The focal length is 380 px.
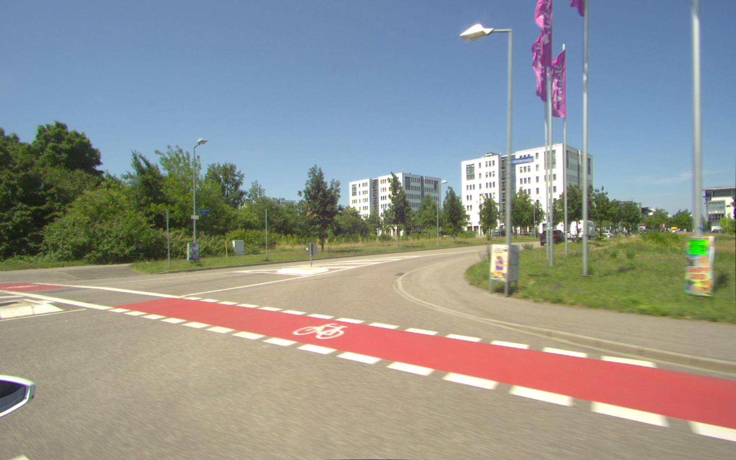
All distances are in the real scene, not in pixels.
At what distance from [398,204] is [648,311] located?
99.5ft

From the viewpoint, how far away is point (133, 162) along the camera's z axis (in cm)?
2943

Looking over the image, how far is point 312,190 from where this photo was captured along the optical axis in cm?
2935

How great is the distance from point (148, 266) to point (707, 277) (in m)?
22.5

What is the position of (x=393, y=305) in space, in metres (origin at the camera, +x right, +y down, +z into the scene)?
(0.57, 1.50, 8.57)

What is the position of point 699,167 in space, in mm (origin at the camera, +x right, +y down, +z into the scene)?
(6946, -1410, 7908)

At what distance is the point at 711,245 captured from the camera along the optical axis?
25.4 feet

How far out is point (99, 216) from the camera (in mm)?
25824

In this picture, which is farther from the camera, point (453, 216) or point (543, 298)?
point (453, 216)

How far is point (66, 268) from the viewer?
2041cm

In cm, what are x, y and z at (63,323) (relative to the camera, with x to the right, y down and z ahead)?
(-550, 150, 678)

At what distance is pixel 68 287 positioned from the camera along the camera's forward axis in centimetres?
1256

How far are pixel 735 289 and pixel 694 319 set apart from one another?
584 centimetres

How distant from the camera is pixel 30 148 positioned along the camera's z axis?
27379 millimetres

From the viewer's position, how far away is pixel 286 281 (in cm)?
1290

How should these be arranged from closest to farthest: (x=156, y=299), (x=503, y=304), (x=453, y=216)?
(x=503, y=304) → (x=156, y=299) → (x=453, y=216)

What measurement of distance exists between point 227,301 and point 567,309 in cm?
752

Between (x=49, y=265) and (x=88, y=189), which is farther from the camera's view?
(x=88, y=189)

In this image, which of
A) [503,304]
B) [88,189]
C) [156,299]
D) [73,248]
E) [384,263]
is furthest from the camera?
[88,189]

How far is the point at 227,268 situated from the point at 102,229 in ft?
34.9

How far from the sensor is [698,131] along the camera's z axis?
794 cm

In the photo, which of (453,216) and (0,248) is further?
(453,216)

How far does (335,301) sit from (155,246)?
20879mm
